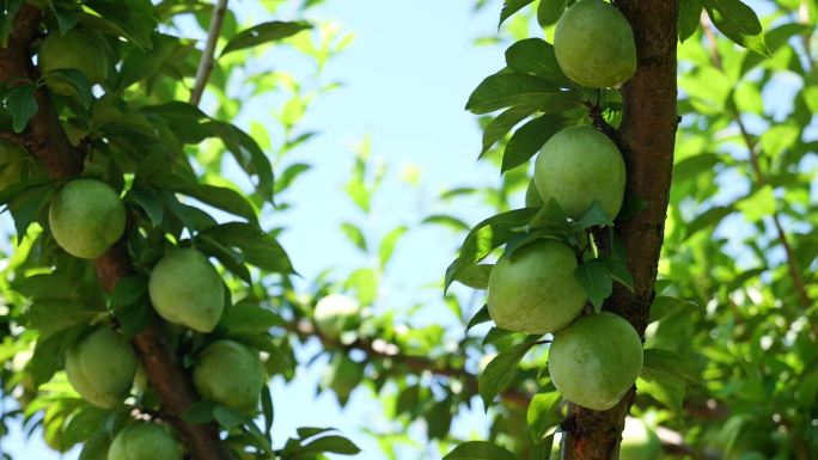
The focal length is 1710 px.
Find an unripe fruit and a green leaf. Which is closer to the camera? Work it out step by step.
Unripe fruit: pixel (535, 288), depth ~ 77.6 cm
Green leaf: pixel (252, 245), depth ~ 101.9 cm
Comparison: 77.6 < 101.9
Answer: unripe fruit
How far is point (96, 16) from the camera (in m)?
0.97
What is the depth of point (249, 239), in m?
1.02
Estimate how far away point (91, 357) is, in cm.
97.5
